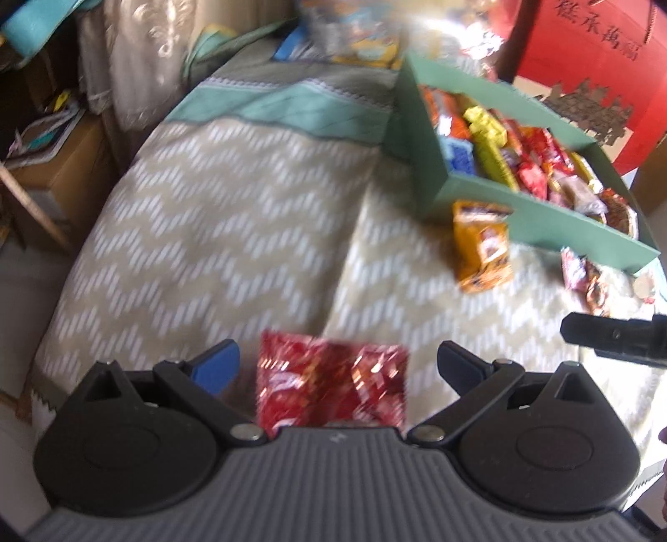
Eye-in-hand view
Is the red packet near <331, 385> or is the green box near <520, 212> the farther one from the camera?

the green box

How much farther than the spot at pixel <124, 367> is the spot at pixel <109, 234> from the camera?

about 1.7in

The spot at pixel <445, 81> is how far from the camera?

about 13.5in

Nearer to camera: the spot at pixel <583, 325>, or the spot at pixel <117, 293>?

the spot at pixel <583, 325>

Estimate how far from the lens the spot at pixel <350, 400> is.

about 6.2in

So how far away from us is the spot at pixel <348, 167> in this picture?

about 10.3in

